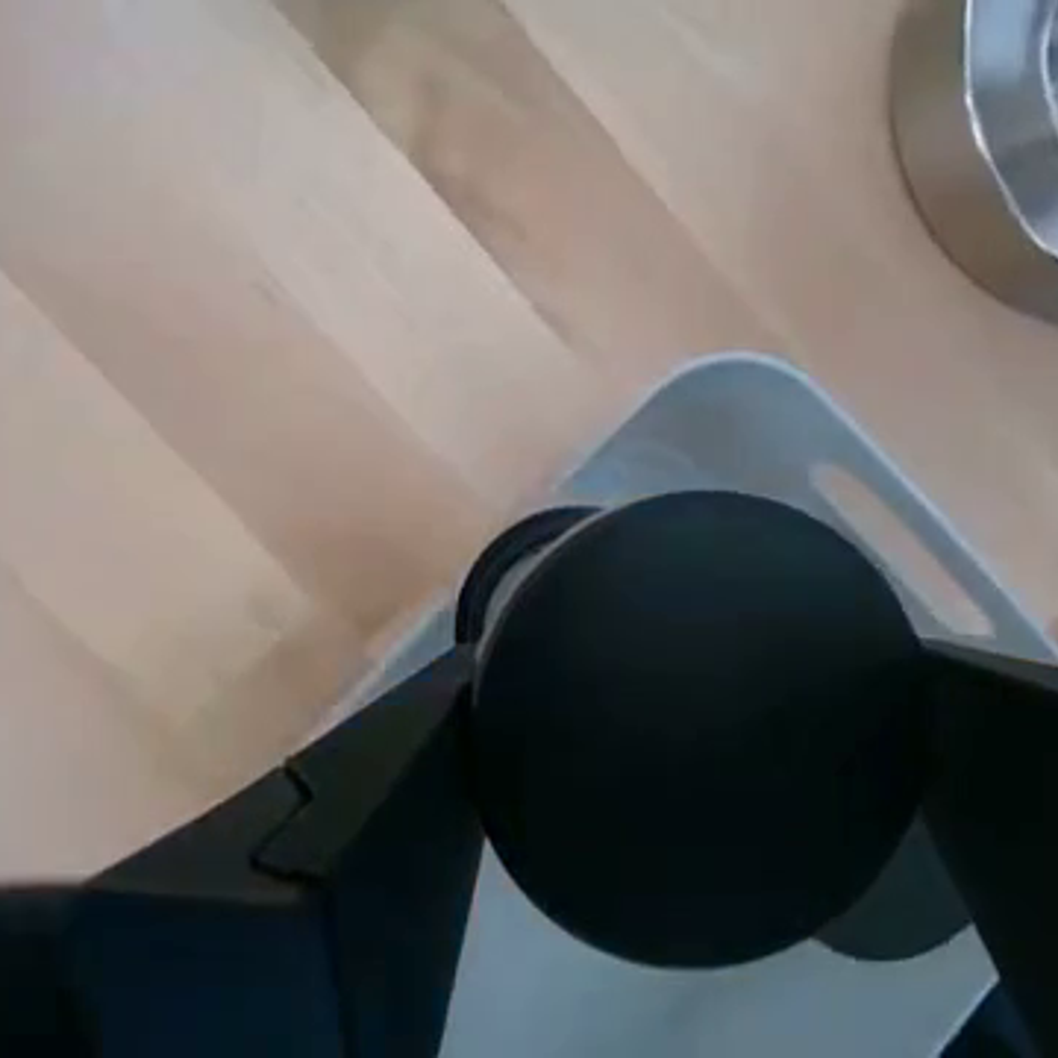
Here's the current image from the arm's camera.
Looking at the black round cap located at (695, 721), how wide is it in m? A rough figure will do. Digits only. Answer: 0.04
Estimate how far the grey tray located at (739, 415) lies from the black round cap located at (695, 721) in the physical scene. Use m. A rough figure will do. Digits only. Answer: 0.12
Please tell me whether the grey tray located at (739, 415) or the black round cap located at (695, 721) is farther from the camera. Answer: grey tray
